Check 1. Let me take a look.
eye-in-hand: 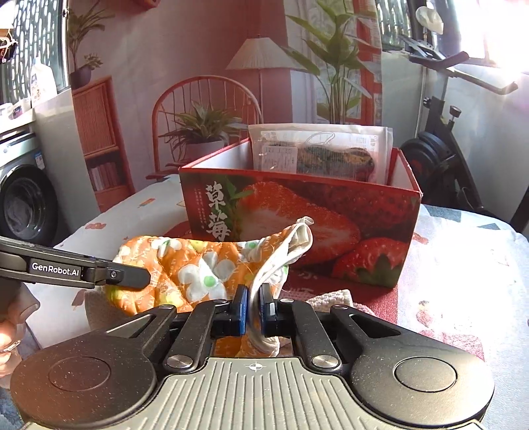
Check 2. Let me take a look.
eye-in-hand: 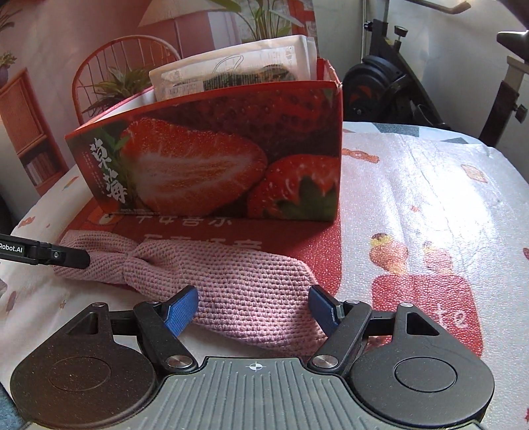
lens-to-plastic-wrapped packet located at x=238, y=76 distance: 32 cm.
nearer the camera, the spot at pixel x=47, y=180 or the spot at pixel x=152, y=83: The spot at pixel x=152, y=83.
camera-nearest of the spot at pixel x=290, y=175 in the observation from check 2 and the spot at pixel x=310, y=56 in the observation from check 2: The spot at pixel x=290, y=175 in the observation from check 2.
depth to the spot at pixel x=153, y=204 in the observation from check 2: 27 cm.
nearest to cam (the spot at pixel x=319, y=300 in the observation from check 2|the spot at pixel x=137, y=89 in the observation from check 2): The spot at pixel x=319, y=300 in the observation from check 2.
